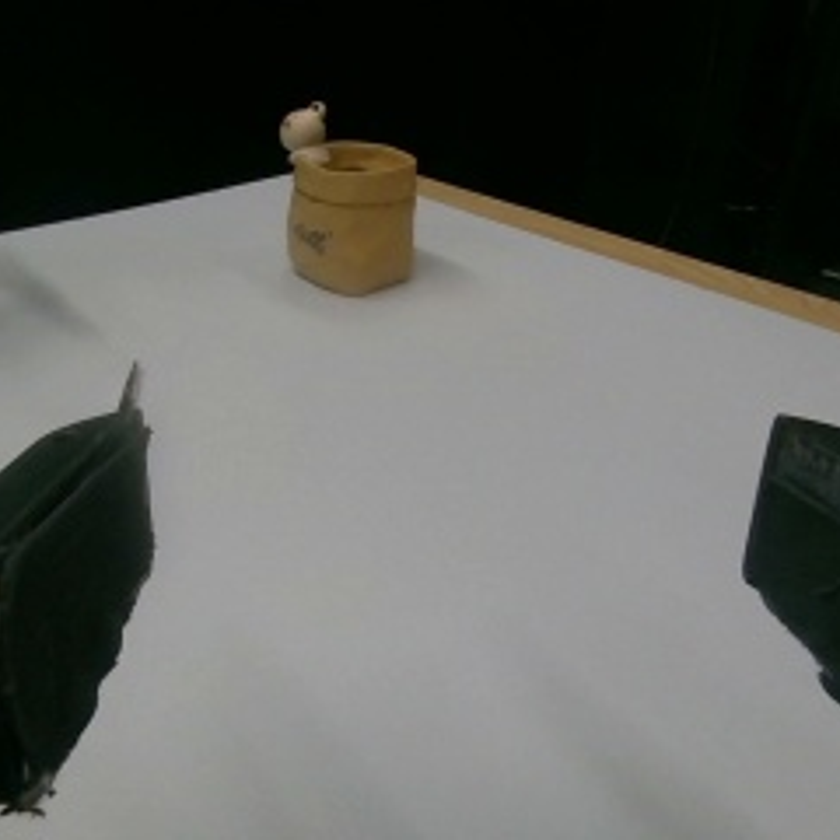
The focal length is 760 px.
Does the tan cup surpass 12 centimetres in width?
No

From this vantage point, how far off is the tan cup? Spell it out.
Forty-five centimetres

